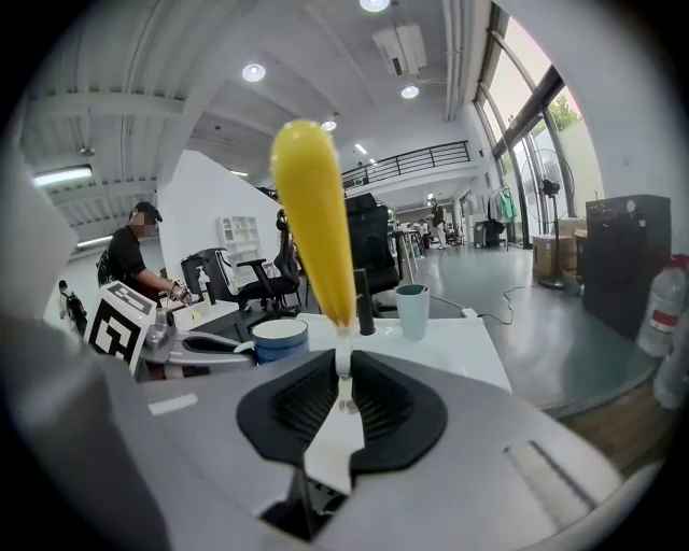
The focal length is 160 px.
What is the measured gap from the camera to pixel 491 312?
1144 mm

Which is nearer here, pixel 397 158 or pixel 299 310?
pixel 299 310

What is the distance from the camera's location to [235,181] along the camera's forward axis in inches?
128.90

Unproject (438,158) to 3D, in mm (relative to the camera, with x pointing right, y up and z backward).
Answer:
(3037, 3749, -4374)

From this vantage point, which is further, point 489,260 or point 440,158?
point 440,158

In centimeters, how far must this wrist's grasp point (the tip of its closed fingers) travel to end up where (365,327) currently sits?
33.2

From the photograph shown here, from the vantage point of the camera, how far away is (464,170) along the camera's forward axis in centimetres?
410.7

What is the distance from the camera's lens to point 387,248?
1.365m

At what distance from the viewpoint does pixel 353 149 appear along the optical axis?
4.795m

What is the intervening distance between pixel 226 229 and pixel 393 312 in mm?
3828

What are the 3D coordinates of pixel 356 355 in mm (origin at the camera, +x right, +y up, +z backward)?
(6, -53, -94)

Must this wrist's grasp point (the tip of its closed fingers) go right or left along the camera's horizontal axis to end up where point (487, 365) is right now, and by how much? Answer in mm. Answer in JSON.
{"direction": "right", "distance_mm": 264}

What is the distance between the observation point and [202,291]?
1020 millimetres

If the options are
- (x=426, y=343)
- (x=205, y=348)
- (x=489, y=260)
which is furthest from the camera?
(x=489, y=260)

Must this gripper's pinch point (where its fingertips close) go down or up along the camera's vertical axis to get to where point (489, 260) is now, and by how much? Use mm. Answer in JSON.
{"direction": "up", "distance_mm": 234}

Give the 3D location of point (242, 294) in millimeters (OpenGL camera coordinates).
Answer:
(-1023, -232, -1410)

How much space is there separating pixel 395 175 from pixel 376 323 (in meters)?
5.931

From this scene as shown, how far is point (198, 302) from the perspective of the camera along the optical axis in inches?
44.03

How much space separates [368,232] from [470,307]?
122.3cm

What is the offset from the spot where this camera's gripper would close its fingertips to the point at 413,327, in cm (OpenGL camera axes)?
(15.8, -7.8, -23.8)

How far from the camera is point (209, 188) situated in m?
2.637

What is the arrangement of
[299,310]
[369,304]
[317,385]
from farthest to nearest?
[299,310] > [369,304] > [317,385]

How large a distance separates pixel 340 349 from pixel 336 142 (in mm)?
6275

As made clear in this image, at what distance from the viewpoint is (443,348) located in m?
0.306

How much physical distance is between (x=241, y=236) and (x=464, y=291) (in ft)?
14.786

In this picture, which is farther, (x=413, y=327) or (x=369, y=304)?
(x=369, y=304)

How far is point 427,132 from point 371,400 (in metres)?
6.722
